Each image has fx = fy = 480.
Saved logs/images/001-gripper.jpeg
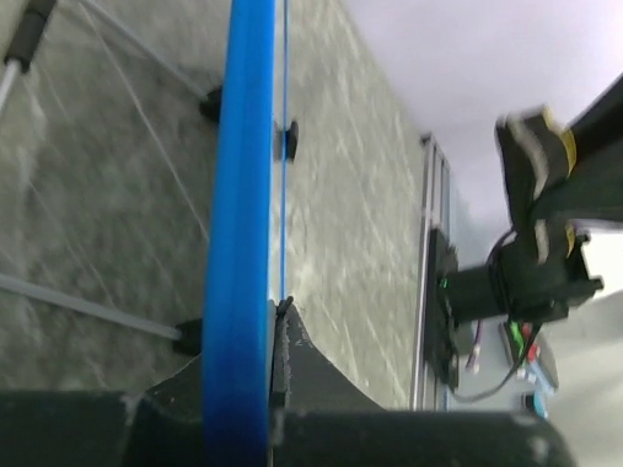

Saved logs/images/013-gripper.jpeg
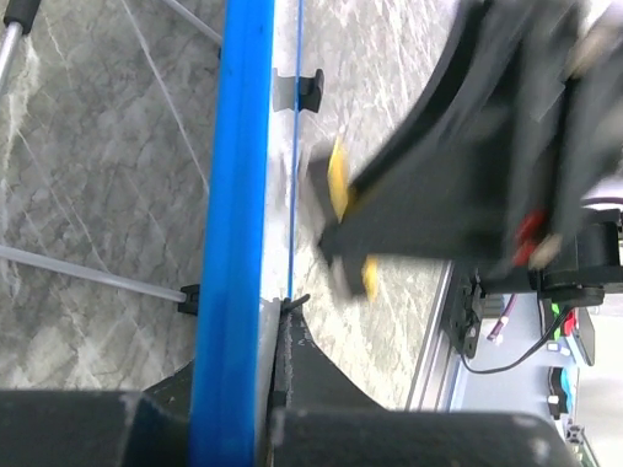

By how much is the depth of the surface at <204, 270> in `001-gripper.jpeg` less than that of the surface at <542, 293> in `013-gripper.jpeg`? 21.4 cm.
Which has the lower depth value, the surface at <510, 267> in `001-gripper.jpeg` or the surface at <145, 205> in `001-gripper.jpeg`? The surface at <145, 205> in `001-gripper.jpeg`.
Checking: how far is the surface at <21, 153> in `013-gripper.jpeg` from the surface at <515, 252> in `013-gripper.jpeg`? Approximately 20.2 cm.
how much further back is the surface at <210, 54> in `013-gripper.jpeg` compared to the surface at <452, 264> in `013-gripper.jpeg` Approximately 7.5 cm.
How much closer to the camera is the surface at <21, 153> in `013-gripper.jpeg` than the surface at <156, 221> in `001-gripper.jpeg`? 5.0 cm.
